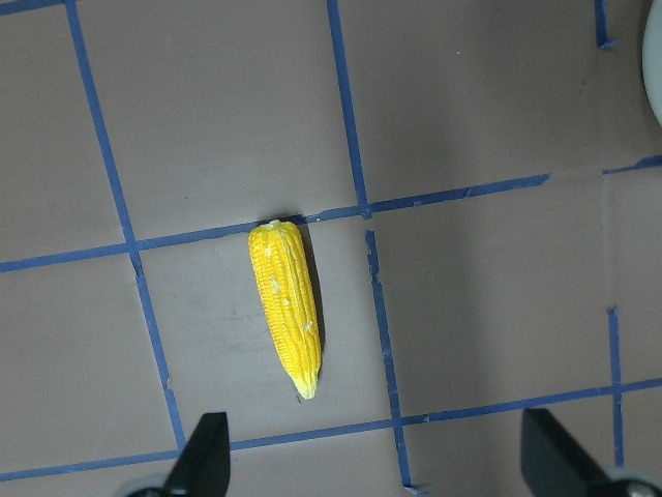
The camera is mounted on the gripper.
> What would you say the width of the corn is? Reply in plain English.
About 49 mm across.
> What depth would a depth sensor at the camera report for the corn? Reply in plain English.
The corn sits about 444 mm away.
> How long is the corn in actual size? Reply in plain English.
About 185 mm, I think.
